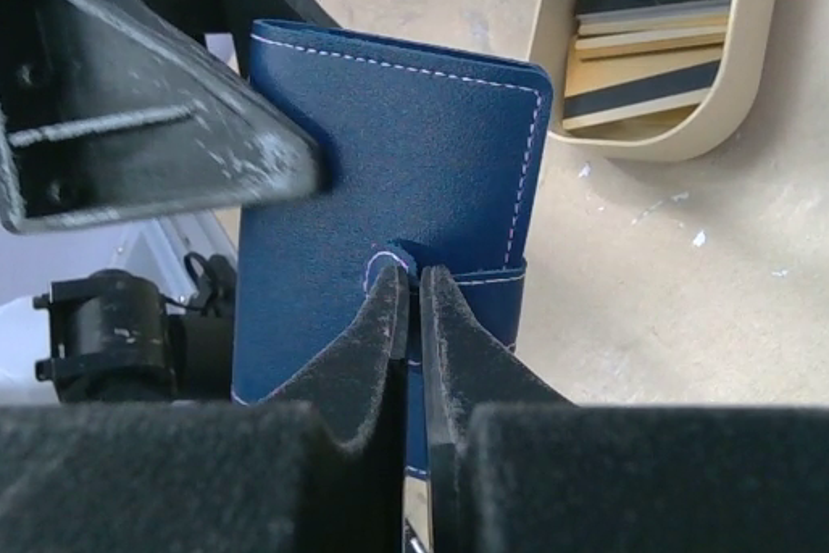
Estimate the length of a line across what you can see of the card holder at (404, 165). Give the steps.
Physical span ~ 6.6 cm
Edge pixels: (245, 209), (527, 226)
Span in the image = sqrt((527 - 245)**2 + (226 - 209)**2) = 283 px
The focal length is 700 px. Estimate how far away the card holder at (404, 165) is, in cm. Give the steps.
Distance = focal length * physical span / span in the image = 700 * 6.6 / 283 = 16.3 cm
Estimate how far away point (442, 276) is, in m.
0.133
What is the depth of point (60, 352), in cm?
42.5
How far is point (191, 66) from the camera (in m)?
0.159
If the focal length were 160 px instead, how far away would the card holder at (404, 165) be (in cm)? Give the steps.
Distance = focal length * physical span / span in the image = 160 * 6.6 / 283 = 3.7 cm
